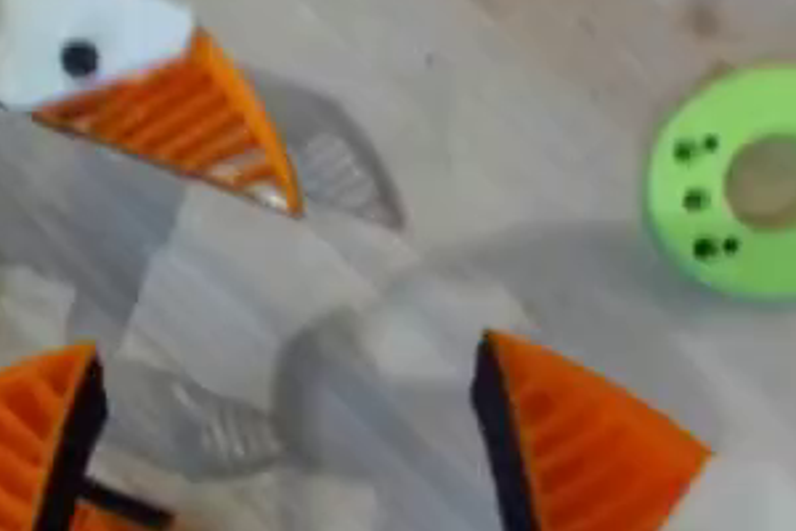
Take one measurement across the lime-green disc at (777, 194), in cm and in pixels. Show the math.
Real span ≈ 8.6 cm
Edges: (777, 67), (777, 298)
Span in pixels = 298 − 67 = 231 px
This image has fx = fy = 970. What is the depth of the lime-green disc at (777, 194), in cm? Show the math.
Distance = focal length × real span / span in pixels = 970 × 8.6 / 231 = 36.1 cm
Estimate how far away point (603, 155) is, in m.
0.39
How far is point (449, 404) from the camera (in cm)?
41.8
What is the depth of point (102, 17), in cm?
25.3
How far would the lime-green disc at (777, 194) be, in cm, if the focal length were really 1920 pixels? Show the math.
Distance = focal length × real span / span in pixels = 1920 × 8.6 / 231 = 71.5 cm
